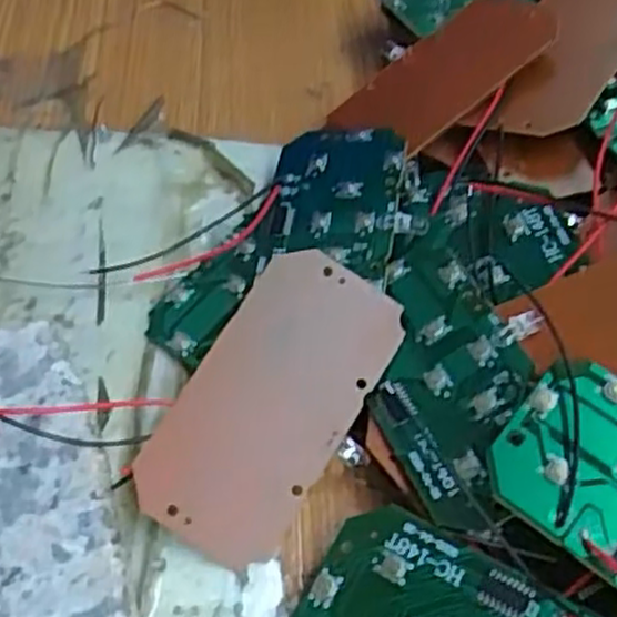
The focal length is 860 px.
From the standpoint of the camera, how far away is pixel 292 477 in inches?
7.91

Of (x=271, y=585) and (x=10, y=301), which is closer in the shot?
(x=271, y=585)

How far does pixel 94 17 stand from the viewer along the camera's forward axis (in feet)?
1.011

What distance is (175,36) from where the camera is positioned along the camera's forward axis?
0.300 meters

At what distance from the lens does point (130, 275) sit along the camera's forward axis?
23.7cm

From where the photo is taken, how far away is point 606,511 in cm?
17.6

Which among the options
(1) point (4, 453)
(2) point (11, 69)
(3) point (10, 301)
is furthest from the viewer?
(2) point (11, 69)

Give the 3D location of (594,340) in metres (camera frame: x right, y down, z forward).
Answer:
(0.064, 0.007, 0.194)

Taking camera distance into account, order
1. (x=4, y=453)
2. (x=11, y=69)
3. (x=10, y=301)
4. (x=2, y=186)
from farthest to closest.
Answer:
(x=11, y=69) > (x=2, y=186) > (x=10, y=301) > (x=4, y=453)

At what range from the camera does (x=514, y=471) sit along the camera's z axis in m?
0.181

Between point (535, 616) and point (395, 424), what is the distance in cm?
5.2

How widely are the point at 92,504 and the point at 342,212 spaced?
0.344 feet

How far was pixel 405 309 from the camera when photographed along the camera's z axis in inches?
8.59

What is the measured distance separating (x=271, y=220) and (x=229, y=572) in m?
0.098

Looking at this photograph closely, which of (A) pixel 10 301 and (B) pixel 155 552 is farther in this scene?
(A) pixel 10 301

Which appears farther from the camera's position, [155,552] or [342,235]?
[342,235]

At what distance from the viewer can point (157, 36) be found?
0.984ft

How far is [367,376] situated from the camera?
0.689 ft

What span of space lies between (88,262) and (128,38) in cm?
10.1

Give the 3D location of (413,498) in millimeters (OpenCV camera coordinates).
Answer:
(24, 43, 194)

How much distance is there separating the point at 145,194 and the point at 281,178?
4.1 cm

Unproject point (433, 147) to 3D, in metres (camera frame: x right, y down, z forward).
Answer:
(0.037, -0.047, 0.255)

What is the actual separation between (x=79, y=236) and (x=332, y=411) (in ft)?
0.306
